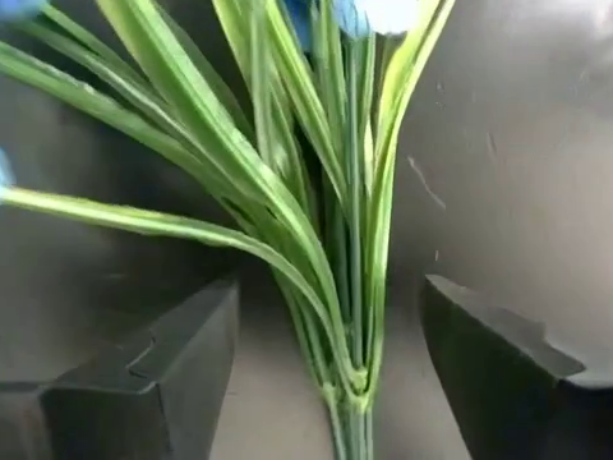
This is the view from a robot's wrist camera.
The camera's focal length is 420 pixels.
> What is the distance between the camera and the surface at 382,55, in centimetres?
10.4cm from the camera.
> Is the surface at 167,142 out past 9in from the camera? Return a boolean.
False
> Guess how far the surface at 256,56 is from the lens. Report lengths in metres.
I'd estimate 0.094m.
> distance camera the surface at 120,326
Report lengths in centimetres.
Approximately 11.1cm.
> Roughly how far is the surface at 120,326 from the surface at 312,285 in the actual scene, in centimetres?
Approximately 5.3cm.
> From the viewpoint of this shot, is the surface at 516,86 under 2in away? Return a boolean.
False
